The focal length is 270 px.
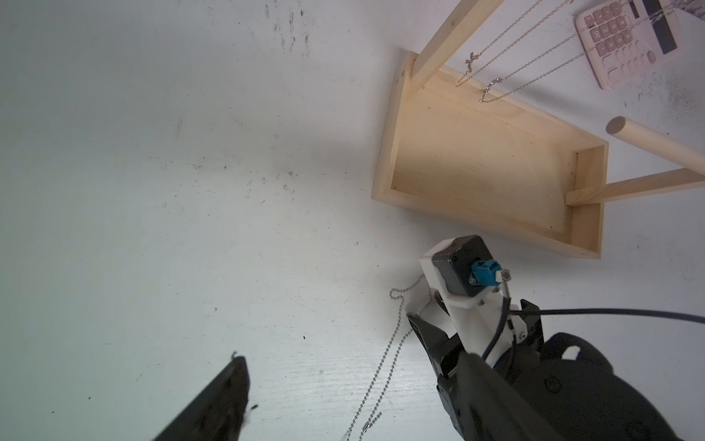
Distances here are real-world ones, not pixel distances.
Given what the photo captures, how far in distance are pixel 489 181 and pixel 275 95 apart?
0.272m

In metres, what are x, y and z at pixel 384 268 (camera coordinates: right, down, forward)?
(0.035, 0.048, 0.303)

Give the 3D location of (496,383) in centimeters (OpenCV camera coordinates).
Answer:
(4.1, 4.3, 7.9)

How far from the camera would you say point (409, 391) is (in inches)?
11.87

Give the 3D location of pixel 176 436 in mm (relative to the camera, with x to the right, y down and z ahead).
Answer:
(-40, 46, 64)

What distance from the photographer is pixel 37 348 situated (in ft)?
0.734

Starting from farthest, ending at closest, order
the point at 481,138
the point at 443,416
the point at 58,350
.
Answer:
the point at 481,138 → the point at 443,416 → the point at 58,350

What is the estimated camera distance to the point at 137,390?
0.239 m

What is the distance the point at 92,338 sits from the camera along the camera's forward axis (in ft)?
0.765

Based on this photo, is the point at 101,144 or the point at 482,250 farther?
the point at 101,144

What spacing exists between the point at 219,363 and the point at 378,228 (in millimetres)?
194

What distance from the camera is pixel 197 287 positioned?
0.836 feet

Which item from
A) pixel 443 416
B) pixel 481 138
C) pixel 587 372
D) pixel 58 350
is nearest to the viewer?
pixel 587 372

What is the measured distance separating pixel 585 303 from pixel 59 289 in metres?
0.582

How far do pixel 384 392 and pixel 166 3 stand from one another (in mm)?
422

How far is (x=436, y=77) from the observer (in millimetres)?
308

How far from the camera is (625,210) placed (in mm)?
411

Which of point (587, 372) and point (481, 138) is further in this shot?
point (481, 138)

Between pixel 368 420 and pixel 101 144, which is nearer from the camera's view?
pixel 101 144

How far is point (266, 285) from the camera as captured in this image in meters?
0.270

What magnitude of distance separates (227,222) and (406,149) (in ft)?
0.666

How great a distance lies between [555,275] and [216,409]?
0.425 meters

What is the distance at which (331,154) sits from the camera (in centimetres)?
29.5
